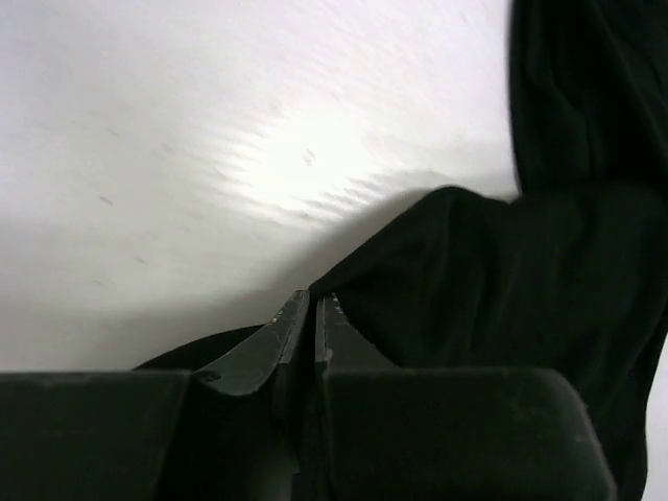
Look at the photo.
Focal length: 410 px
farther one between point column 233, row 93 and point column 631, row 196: point column 631, row 196
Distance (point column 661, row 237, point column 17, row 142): 13 inches
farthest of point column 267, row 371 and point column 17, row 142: point column 17, row 142
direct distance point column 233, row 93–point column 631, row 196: 9 inches
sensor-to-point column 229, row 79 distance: 6 inches
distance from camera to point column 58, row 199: 5 inches
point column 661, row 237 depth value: 10 inches
